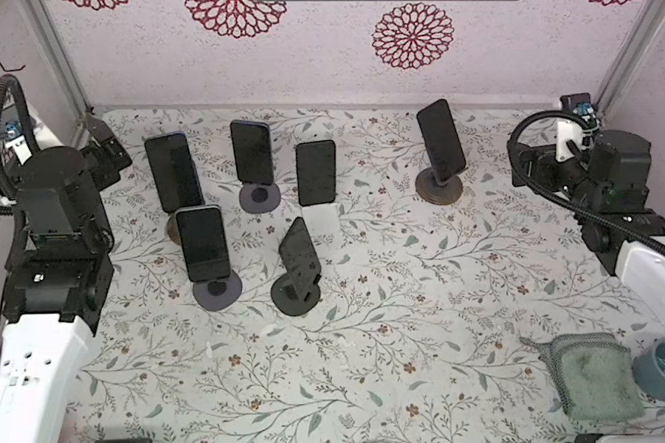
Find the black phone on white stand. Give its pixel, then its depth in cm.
(314, 155), 96.0 cm
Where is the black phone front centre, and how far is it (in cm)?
(300, 255), 87.5 cm
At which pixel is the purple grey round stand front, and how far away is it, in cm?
(214, 295), 95.2 cm
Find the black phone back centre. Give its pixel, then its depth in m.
(254, 156), 0.996 m
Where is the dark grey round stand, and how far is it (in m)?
(294, 294), 0.886 m
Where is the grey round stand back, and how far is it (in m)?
(258, 199), 1.084 m
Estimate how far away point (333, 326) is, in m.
0.918
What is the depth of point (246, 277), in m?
0.978
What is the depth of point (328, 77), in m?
1.233
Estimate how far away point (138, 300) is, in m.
0.950
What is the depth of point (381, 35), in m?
1.150
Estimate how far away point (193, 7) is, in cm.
108.6
